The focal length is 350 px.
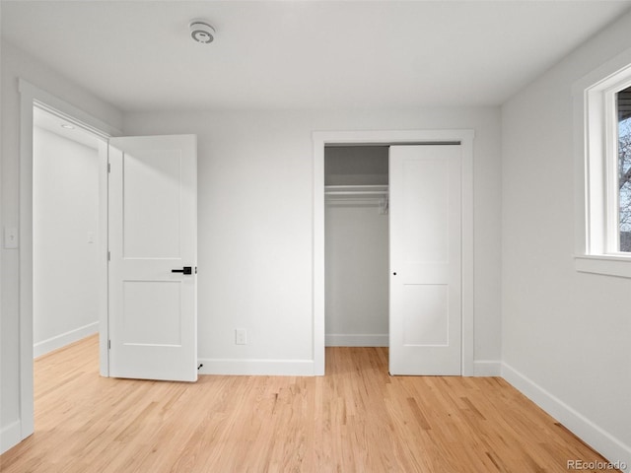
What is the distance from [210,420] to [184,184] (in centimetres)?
186

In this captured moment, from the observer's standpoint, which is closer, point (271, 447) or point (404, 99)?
point (271, 447)

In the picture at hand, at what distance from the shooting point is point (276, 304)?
3.24 m

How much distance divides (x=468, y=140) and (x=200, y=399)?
3.13 metres

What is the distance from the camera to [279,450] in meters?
2.03

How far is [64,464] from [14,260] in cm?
120

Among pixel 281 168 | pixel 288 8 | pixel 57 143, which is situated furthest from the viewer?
pixel 57 143

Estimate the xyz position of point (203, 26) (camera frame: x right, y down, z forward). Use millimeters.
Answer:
(-611, -1150, 1921)

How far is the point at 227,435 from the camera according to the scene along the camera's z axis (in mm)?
2201

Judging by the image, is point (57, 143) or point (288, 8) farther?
point (57, 143)

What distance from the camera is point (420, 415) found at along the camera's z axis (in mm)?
2451

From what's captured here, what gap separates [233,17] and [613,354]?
2.77 metres

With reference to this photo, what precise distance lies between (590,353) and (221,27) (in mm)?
2868

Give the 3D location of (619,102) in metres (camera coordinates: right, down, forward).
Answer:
(1.80, -0.79, 2.08)

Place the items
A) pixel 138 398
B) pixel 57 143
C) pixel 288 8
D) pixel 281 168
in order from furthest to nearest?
pixel 57 143 > pixel 281 168 > pixel 138 398 > pixel 288 8

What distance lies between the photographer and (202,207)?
10.7ft

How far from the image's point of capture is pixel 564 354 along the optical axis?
2.33 meters

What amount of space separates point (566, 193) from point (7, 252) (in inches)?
138

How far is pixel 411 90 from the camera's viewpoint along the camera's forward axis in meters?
2.80

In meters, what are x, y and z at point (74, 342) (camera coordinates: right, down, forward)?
(-2.87, 1.26, 4.19)

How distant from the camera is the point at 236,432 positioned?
88.0 inches

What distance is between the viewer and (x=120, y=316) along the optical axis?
3111 mm

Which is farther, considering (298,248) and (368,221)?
(368,221)
